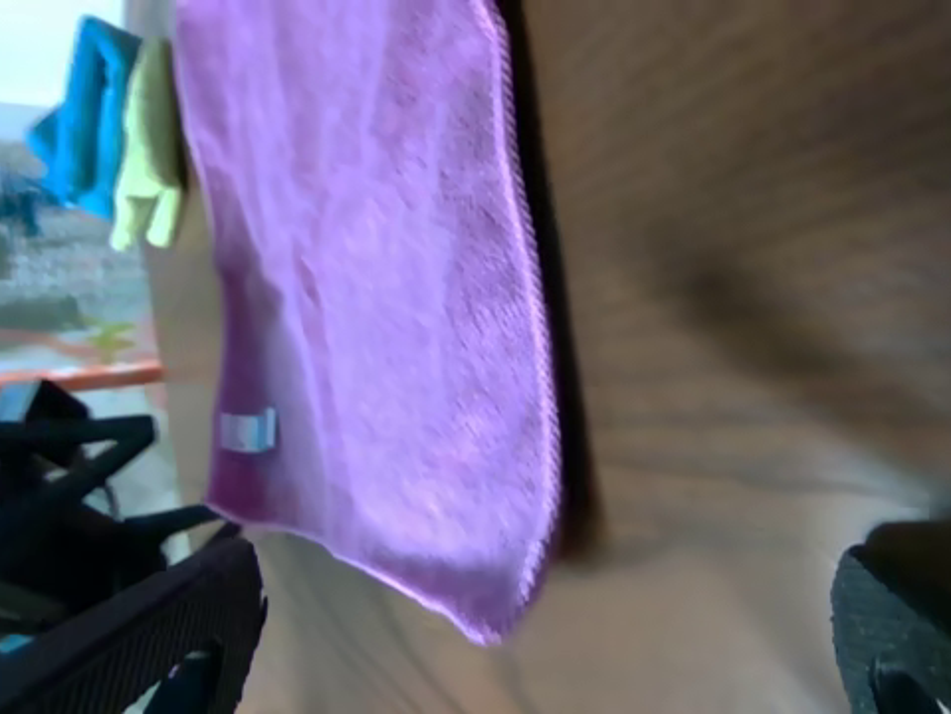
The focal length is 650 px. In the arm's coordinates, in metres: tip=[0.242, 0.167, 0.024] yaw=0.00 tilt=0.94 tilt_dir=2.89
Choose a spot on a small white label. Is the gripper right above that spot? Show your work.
Small white label: at (246, 429)
Spot straight below the gripper: (703, 520)
Gap right in the image ≈ -0.287 m
Gap up in the image ≈ -0.063 m (measured parallel to the ground, though from here the point appears above the landing spot)
Image right, in the arm's axes = (cos(yaw), sin(yaw)) = (cos(0.00), sin(0.00)) = (1.000, 0.000)
Image up, in the arm's axes = (-sin(yaw), cos(yaw)) = (0.000, 1.000)
Move = gap right · image right + gap up · image up = -0.287 · (1.000, 0.000) + (-0.063) · (0.000, 1.000) = (-0.287, -0.063) m
Target = tip + move = (0.242, 0.167) + (-0.287, -0.063) = (-0.045, 0.104) m
Distance to move = √((-0.287)² + (-0.063)²) = 0.294 m
Lined up (within 0.02 m)? 0.294 ≥ 0.02, so no
